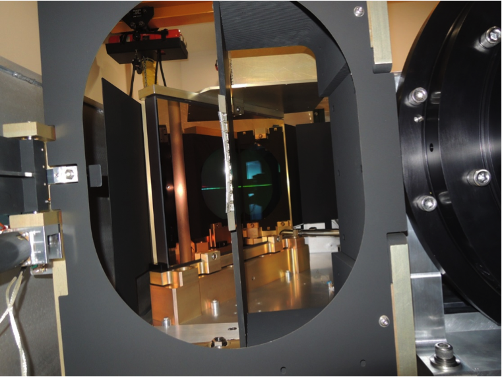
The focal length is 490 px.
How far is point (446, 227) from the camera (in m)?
0.573
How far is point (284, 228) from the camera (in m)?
0.858
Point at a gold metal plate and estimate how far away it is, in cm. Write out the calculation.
Position in the image: (35, 219)
Edges: (9, 222), (60, 217)
Size in pixels = sqrt((60 - 9)^2 + (222 - 217)^2) = 51 px
True size: about 4.8 cm
Depth = focal length * true size / size in pixels = 490 * 4.8 / 51 = 46.1 cm
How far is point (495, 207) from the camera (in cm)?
56.0
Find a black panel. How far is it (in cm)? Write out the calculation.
Position in the image: (128, 192)
Edges: (118, 89), (136, 310)
Size in pixels = sqrt((136 - 118)^2 + (310 - 89)^2) = 222 px
True size: about 30.6 cm
Depth = focal length * true size / size in pixels = 490 * 30.6 / 222 = 67.5 cm
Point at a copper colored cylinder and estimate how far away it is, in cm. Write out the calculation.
Position in the image: (179, 181)
Edges: (171, 101), (185, 261)
Size in pixels = sqrt((185 - 171)^2 + (261 - 101)^2) = 161 px
True size: about 23.1 cm
Depth = focal length * true size / size in pixels = 490 * 23.1 / 161 = 70.3 cm
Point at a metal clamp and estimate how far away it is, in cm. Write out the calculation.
Position in the image: (62, 174)
Edges: (47, 176), (78, 173)
Size in pixels = sqrt((78 - 47)^2 + (176 - 173)^2) = 31 px
True size: about 3.0 cm
Depth = focal length * true size / size in pixels = 490 * 3.0 / 31 = 47.4 cm
